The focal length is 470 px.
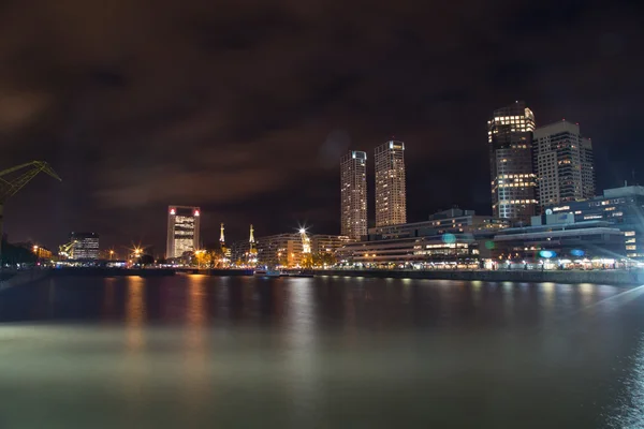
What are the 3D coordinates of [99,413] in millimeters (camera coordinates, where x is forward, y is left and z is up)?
(9719, 4573, -4088)

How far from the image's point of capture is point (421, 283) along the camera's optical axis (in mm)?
76688

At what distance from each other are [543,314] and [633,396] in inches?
736

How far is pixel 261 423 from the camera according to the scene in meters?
9.18

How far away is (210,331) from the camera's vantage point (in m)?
21.7

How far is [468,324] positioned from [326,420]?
1658 cm

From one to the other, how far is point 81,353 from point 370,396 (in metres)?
10.7

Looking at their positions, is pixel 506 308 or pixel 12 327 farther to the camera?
pixel 506 308

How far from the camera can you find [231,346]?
689 inches

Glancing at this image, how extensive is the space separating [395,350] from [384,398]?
20.2 ft

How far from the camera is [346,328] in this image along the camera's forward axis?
2269 cm

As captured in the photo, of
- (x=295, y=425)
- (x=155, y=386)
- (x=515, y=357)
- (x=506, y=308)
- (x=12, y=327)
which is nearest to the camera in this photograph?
(x=295, y=425)

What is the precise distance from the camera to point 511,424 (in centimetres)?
910

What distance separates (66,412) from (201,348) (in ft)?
24.8

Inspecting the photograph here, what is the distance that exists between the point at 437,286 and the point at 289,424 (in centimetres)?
5765

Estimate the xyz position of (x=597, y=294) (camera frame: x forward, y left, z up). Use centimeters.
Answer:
(4684, -2725, -791)

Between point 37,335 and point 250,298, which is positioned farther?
point 250,298

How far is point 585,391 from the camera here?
444 inches

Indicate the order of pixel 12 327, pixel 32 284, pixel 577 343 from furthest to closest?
1. pixel 32 284
2. pixel 12 327
3. pixel 577 343

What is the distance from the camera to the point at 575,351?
16.6 metres

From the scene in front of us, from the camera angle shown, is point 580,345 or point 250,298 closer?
point 580,345

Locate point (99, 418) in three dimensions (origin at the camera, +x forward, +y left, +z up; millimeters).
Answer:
(9375, 4411, -4050)

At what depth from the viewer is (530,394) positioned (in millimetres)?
11172
